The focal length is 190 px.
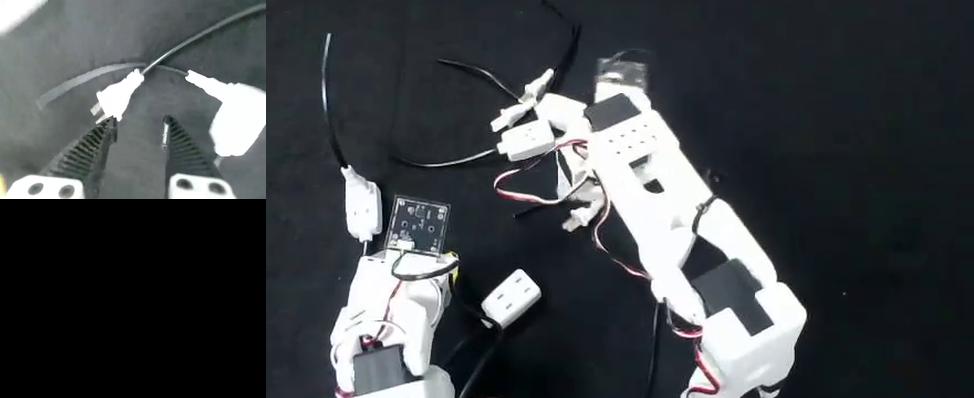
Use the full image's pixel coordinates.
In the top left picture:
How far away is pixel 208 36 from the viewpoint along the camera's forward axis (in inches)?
5.22

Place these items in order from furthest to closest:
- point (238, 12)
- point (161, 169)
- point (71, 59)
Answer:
point (161, 169) > point (71, 59) > point (238, 12)

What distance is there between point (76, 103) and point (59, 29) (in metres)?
0.062

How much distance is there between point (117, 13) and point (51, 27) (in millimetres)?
50

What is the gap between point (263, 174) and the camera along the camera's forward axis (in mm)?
181

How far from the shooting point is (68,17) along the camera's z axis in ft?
0.444

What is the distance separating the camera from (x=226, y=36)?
132 millimetres

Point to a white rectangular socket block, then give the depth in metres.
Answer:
[237, 120], 0.137 metres

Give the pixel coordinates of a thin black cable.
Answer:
(195, 37)

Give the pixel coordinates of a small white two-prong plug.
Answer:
(116, 96)

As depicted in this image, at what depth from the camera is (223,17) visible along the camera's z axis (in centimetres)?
12.7

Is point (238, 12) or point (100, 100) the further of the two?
point (100, 100)

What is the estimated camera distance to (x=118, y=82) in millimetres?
154

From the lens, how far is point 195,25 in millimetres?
130

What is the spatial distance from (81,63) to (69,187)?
0.323 ft

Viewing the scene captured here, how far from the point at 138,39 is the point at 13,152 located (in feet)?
0.568

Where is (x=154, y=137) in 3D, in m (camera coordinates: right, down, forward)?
(0.022, 0.038, 0.174)

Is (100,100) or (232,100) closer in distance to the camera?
(232,100)

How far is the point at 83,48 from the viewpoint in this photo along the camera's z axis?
14.4cm

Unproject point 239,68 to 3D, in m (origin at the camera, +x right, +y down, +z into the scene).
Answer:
(0.080, -0.021, 0.140)
